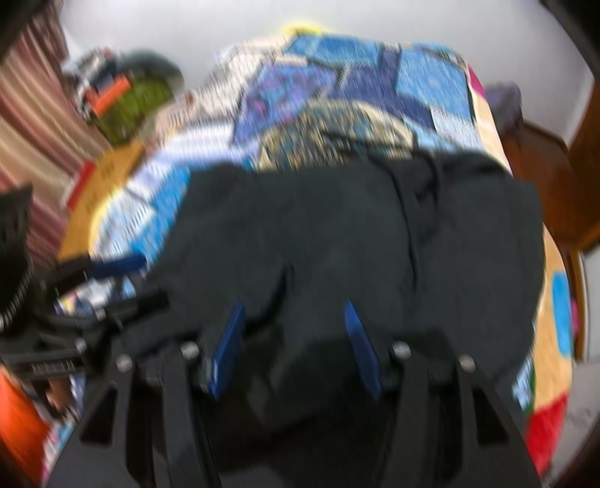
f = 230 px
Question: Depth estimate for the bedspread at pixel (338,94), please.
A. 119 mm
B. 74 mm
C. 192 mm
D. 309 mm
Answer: D. 309 mm

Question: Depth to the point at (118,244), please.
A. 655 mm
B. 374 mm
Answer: B. 374 mm

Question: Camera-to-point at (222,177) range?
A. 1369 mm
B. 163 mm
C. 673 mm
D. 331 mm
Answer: D. 331 mm

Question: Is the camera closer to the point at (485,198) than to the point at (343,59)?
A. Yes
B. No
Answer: A. Yes

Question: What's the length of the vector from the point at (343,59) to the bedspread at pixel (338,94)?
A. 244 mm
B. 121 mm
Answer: A. 244 mm

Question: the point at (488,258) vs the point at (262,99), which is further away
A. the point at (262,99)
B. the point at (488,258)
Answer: A. the point at (262,99)

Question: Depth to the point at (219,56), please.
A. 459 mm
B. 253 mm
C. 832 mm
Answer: A. 459 mm

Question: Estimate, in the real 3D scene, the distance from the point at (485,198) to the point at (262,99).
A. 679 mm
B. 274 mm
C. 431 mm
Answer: C. 431 mm

